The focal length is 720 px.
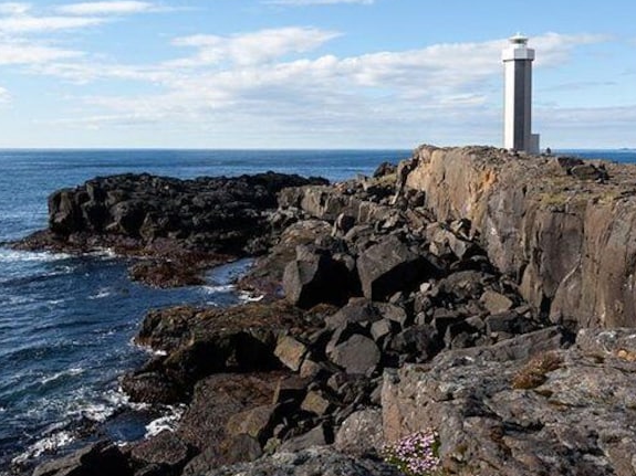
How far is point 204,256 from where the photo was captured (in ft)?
186

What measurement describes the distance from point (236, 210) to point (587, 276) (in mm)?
46780

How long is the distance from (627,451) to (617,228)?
61.0 ft

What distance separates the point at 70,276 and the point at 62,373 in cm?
2233

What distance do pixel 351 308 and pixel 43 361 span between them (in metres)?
13.9

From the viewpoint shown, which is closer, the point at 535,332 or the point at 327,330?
the point at 535,332

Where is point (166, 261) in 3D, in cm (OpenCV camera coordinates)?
(-1138, 175, 5434)

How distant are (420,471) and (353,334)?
19.0 m

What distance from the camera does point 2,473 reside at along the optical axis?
71.8ft

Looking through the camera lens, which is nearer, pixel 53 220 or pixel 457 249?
pixel 457 249

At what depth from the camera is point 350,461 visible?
907 cm

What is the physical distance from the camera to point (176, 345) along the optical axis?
3229cm

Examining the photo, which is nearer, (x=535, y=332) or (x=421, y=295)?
(x=535, y=332)

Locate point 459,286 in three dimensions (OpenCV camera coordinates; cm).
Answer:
(667, 229, 3408)

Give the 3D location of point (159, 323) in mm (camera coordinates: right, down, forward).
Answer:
(-7536, 4059, 34480)

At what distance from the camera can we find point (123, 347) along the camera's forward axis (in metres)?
33.9

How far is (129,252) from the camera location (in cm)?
6035

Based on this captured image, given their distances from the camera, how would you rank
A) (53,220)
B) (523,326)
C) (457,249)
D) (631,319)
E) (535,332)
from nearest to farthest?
(535,332) → (631,319) → (523,326) → (457,249) → (53,220)

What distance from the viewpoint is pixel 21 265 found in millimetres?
56738

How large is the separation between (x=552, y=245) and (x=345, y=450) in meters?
23.5

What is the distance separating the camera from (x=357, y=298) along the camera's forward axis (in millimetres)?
34585

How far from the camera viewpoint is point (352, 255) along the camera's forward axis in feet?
132

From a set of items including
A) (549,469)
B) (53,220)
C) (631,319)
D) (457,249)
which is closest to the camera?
(549,469)
